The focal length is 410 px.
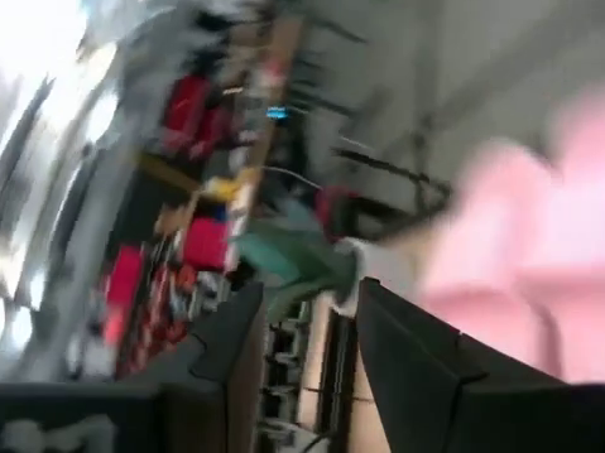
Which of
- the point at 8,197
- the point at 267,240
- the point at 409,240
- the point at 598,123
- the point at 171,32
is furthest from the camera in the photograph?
the point at 171,32

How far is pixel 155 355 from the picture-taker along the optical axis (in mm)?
1920

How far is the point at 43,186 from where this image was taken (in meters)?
3.245

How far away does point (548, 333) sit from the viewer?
249 mm

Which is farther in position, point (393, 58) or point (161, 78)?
point (161, 78)

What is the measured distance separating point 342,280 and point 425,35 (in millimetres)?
2262

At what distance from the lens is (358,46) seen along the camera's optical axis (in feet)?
10.808

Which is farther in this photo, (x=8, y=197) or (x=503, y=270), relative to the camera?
(x=8, y=197)

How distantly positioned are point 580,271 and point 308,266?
0.953 feet

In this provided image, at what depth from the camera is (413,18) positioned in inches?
100.05

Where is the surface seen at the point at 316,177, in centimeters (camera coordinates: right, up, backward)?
(8.9, 34.1, -285.6)

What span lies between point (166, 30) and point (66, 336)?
2.830 meters

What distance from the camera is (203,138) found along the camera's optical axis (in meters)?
3.354

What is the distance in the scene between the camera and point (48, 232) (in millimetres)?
3229

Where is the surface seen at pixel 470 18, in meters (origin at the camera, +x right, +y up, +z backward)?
(0.786, 0.983, -1.992)

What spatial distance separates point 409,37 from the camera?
251.5 centimetres

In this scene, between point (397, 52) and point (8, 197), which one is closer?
point (397, 52)

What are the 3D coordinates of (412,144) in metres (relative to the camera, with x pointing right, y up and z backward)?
(0.567, 0.428, -2.189)

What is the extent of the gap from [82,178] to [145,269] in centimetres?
187.4

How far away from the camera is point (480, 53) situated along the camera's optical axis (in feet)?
6.086

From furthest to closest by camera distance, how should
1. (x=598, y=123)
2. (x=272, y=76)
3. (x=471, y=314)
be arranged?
(x=272, y=76) → (x=471, y=314) → (x=598, y=123)

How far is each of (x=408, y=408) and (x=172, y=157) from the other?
12.150 feet
